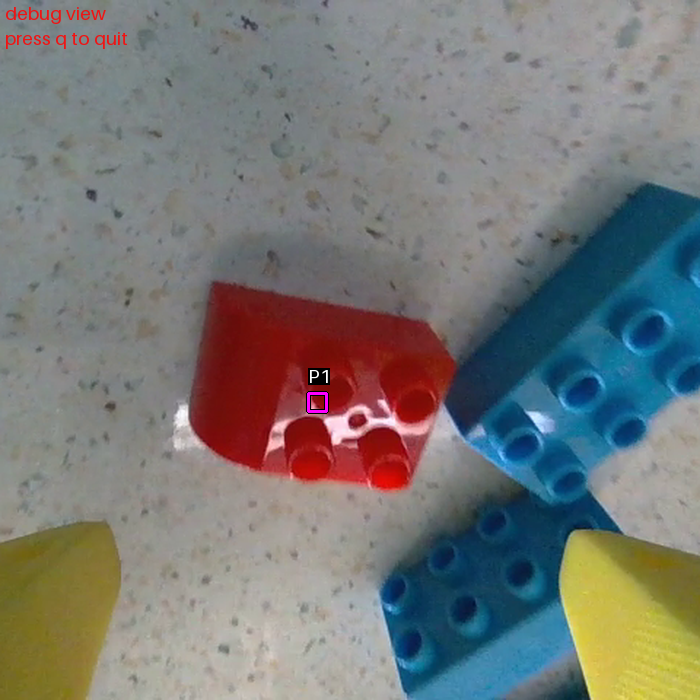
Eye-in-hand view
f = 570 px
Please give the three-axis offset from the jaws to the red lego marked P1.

0.4 centimetres left, 1.8 centimetres up and 1.9 centimetres forward

